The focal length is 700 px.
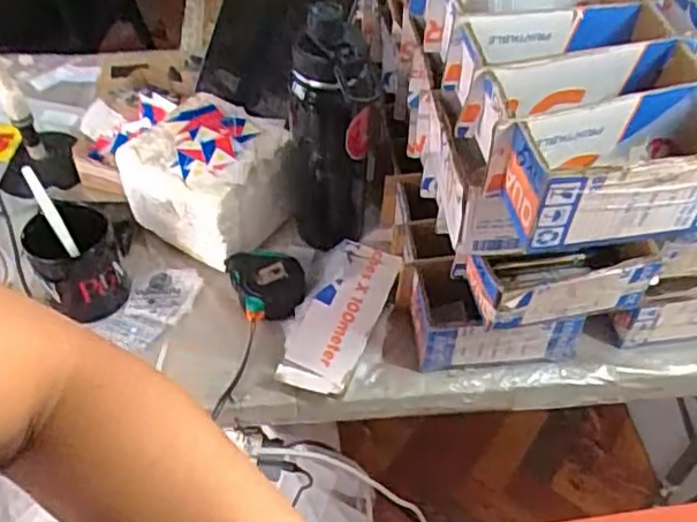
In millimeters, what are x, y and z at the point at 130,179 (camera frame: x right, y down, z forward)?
(-234, -88, 768)

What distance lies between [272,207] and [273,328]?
14.1 cm

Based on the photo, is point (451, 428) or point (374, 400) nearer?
point (374, 400)

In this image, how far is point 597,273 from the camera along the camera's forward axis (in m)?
0.587

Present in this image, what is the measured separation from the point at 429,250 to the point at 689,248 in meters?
0.252

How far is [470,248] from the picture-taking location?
0.586 m

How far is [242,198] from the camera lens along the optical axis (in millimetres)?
738

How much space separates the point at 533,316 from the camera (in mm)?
620

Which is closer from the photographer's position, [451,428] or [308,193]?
[308,193]

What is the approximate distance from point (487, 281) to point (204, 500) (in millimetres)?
330

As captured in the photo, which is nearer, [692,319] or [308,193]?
[692,319]

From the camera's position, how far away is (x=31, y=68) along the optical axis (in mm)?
1038

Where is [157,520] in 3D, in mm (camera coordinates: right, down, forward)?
(-90, 122, 338)

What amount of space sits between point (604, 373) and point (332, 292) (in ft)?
0.958

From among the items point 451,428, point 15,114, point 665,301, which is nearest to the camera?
point 665,301

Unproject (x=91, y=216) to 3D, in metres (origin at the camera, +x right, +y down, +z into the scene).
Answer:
(-0.258, -0.045, 0.719)

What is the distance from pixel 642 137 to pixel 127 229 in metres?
0.570

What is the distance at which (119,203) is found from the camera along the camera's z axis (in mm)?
867

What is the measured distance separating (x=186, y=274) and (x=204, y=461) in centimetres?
45.2

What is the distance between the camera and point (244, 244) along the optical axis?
0.783m

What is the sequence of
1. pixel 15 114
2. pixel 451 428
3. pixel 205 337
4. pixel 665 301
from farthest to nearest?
pixel 451 428 > pixel 15 114 > pixel 205 337 > pixel 665 301

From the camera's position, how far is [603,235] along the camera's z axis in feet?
1.548

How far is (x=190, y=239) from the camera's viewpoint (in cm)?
78.0
